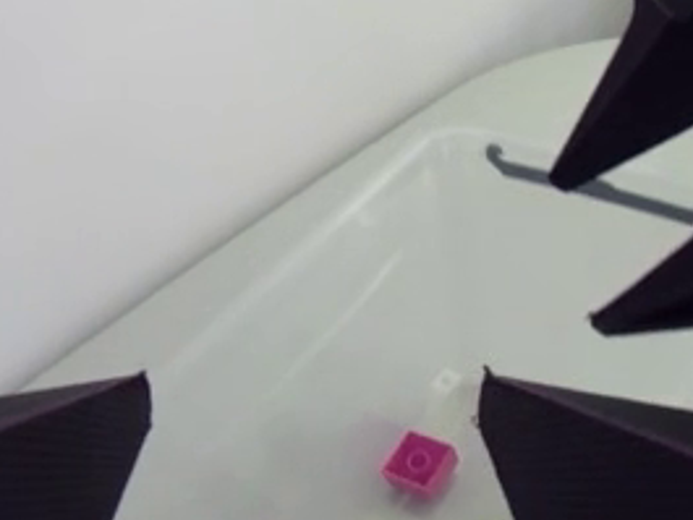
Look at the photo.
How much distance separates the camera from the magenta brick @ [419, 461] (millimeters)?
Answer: I'd estimate 336 millimeters.
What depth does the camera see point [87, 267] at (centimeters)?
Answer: About 47.9 centimeters from the camera.
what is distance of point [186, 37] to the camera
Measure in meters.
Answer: I'd estimate 0.467 meters.
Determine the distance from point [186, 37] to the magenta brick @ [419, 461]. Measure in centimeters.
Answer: I get 38.0 centimeters.
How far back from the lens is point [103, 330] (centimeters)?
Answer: Around 51.1 centimeters.
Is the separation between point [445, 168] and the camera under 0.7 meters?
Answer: Yes.
